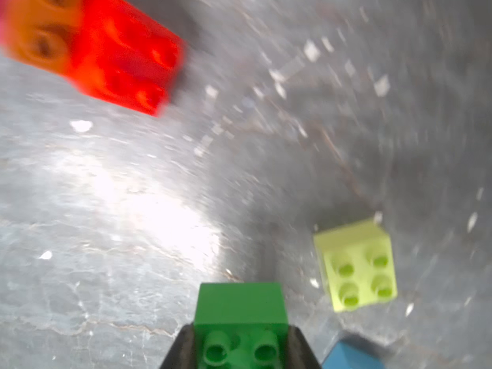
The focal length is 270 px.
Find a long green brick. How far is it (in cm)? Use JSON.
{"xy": [242, 318], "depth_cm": 8.8}
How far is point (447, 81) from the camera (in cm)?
12.3
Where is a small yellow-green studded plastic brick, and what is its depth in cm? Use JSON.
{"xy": [355, 252], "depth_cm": 12.5}
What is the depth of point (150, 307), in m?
0.15
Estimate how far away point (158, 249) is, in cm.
14.5
